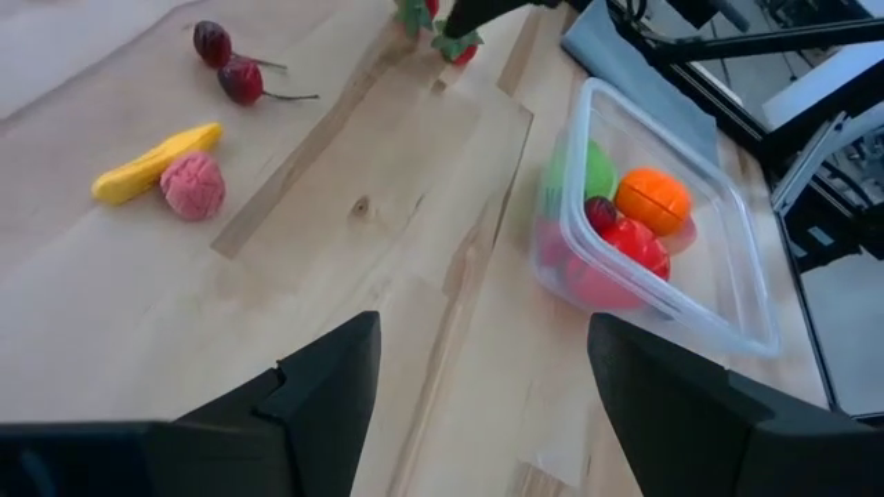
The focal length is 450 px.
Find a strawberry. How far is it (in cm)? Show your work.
Position in the image: (459, 49)
Endpoints: (436, 37), (475, 51)
Size in the image = √((475 - 436)² + (51 - 37)²) = 41 px
Physical size ≈ 3.4 cm
Depth = focal length × physical size / size in the image = 450 × 3.4 / 41 = 37.3 cm
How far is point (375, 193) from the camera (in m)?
0.262
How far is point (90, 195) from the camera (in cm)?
18.6
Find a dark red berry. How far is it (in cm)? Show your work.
Position in the image: (213, 46)
Endpoints: (200, 54), (224, 30)
Size in the image = √((224 - 200)² + (54 - 30)²) = 34 px
Physical size ≈ 1.9 cm
Depth = focal length × physical size / size in the image = 450 × 1.9 / 34 = 25.1 cm
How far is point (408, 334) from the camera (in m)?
0.228
